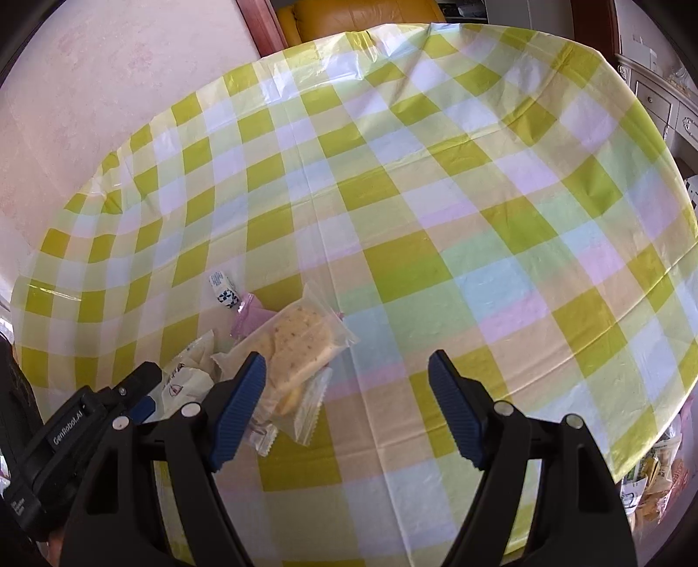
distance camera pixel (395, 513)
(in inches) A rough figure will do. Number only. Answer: 5
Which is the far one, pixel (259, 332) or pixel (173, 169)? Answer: pixel (173, 169)
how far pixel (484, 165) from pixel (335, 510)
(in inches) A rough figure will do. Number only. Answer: 13
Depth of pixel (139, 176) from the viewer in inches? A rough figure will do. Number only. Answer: 14
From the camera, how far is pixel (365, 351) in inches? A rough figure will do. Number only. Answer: 7
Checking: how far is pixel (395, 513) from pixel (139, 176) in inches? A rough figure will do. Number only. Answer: 24
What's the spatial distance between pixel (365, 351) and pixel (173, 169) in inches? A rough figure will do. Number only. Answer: 18
